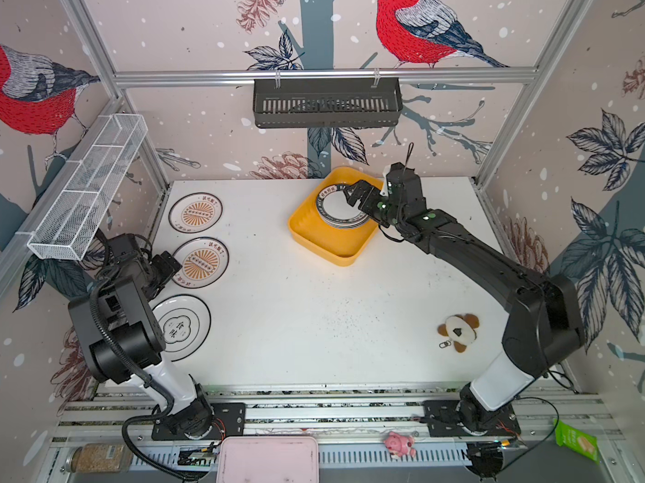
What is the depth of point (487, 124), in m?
1.084
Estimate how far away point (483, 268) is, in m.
0.523
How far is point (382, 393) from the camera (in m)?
0.808
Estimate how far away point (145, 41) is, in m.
0.889
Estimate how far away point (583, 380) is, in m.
0.826
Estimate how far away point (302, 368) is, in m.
0.819
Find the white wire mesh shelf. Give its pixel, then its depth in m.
(89, 180), 0.808 m
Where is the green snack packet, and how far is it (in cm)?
(587, 445), 70.3 cm
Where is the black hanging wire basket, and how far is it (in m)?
(277, 103), 0.951 m
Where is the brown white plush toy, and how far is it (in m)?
(460, 329), 0.844 m
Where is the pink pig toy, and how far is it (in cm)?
(399, 446), 69.0 cm
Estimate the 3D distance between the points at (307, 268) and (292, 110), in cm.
49.8
